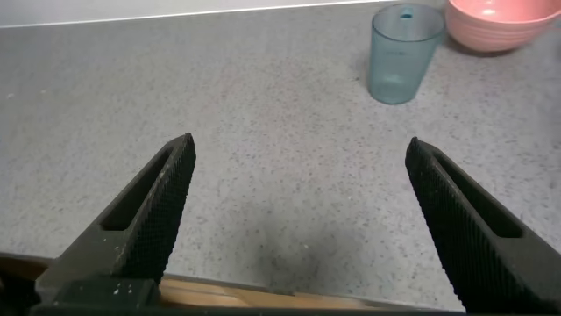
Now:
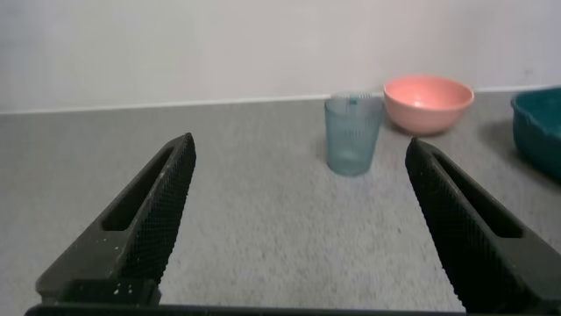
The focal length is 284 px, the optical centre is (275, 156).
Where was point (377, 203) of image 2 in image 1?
[419, 136]
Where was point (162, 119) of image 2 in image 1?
[188, 32]
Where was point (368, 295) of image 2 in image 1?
[398, 232]
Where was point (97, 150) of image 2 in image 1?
[127, 69]
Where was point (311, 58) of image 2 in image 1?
out of view
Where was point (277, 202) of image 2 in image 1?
[311, 131]
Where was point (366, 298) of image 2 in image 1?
[396, 235]
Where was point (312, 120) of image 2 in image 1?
[353, 32]
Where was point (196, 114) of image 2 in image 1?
[223, 25]
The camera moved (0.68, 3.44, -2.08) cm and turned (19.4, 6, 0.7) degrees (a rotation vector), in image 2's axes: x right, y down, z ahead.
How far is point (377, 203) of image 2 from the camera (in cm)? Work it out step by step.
Same point in image 1: (419, 136)
Lens distortion: small
Without the rotation = (419, 136) rotated by (-19.4, -6, -0.7) degrees = (387, 231)
Disparity in y = 231 - 203 = 28 px
Pixels from centre = 231 - 156 = 75 px
Depth = (focal length * move down - pixels from centre * move ahead) / disparity = (284 * 3.44 - 75 * (-2.08)) / 28 = (976.96 - (-156)) / 28 = 1132.96 / 28 = 40.5 cm
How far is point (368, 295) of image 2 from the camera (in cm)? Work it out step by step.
Same point in image 1: (398, 232)
Lens distortion: small
Without the rotation = (398, 232) rotated by (-19.4, -6, -0.7) degrees = (382, 342)
Disparity in y = 342 - 295 = 47 px
Pixels from centre = 342 - 156 = 186 px
Depth = (focal length * move down - pixels from centre * move ahead) / disparity = (284 * 3.44 - 186 * (-2.08)) / 47 = (976.96 - (-386.88)) / 47 = 1363.84 / 47 = 29.0 cm
